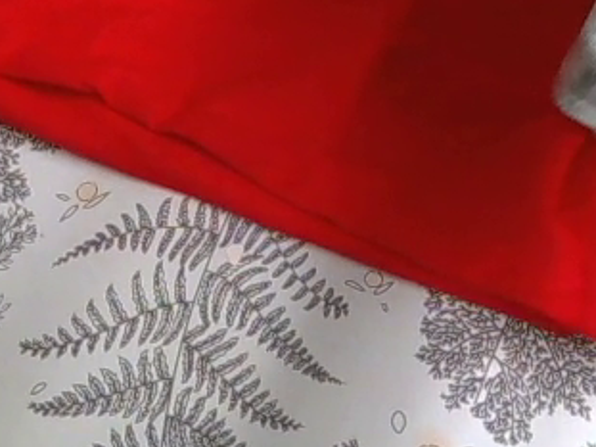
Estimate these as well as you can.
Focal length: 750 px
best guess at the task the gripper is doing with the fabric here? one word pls Folding
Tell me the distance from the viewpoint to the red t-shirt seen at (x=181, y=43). 275 millimetres.
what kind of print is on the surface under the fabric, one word Botanical
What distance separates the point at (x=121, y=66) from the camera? 270 millimetres.
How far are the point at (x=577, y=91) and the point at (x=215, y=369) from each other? 141 millimetres.
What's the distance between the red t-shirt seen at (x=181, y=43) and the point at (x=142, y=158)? 48 millimetres.
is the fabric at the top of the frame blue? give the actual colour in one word Red
